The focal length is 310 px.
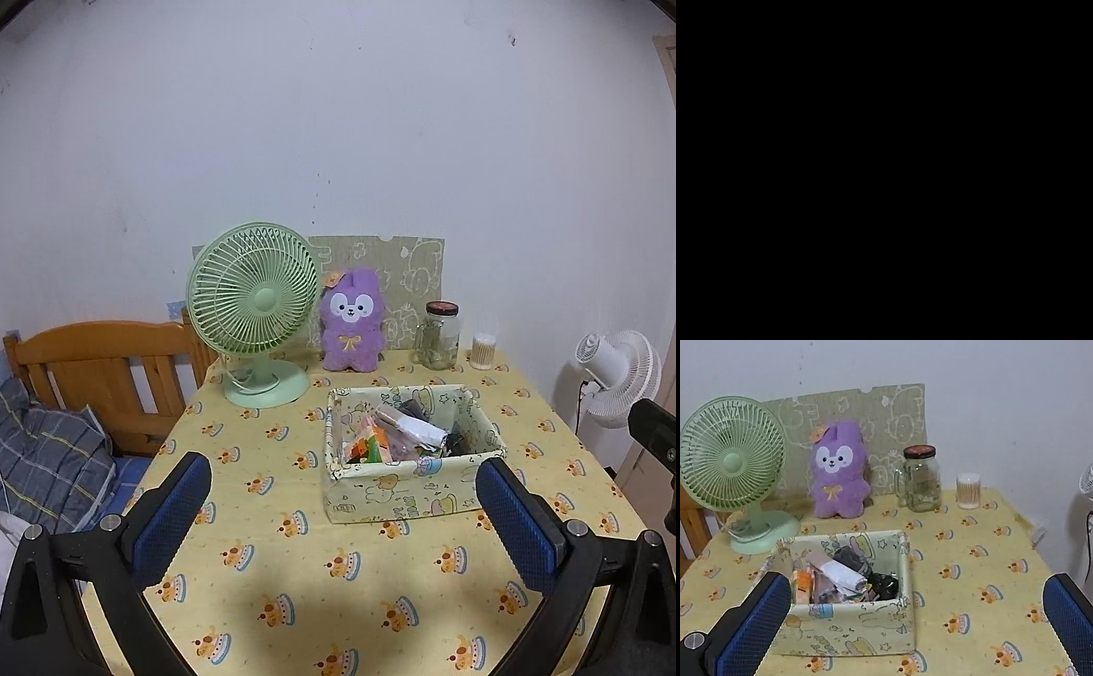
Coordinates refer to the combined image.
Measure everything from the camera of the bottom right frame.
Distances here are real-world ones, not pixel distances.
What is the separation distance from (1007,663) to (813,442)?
2.135ft

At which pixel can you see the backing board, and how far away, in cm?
(869, 412), 71.6 cm

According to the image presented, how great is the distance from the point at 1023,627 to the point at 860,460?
0.49m

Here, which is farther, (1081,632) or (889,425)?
(889,425)

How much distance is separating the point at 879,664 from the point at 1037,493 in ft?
2.21

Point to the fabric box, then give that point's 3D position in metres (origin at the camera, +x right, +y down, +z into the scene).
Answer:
(850, 625), at (-0.043, 0.132, 0.326)

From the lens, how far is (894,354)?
0.65 metres

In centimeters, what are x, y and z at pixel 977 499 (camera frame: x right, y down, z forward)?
(21.0, -1.9, 68.2)

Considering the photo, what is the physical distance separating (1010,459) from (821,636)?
2.132 ft

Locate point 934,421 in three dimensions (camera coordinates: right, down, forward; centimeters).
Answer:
(11.6, -21.3, 72.1)

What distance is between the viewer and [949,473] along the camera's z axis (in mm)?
779

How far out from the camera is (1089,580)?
964 mm

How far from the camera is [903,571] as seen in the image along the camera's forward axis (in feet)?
1.18

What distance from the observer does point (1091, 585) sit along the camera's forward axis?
0.98 metres

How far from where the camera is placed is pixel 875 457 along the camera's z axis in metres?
0.77

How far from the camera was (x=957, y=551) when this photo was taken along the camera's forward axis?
0.54 metres

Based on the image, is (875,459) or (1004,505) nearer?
(1004,505)

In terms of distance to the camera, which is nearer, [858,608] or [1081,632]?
[1081,632]

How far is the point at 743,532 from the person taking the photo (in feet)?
2.08
